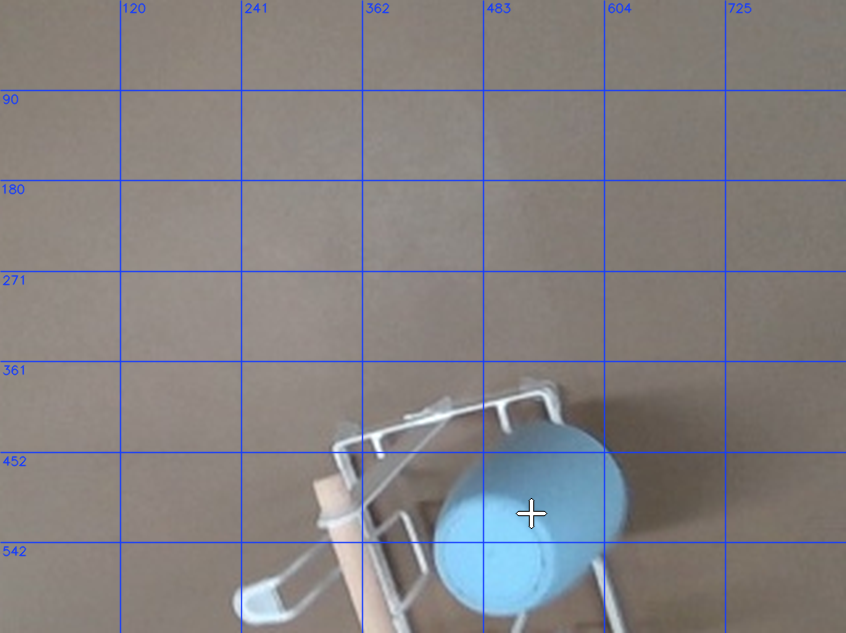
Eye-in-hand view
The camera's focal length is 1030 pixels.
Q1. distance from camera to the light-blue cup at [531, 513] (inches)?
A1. 16.3 in

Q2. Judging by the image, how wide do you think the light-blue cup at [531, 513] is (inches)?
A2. 2.7 in

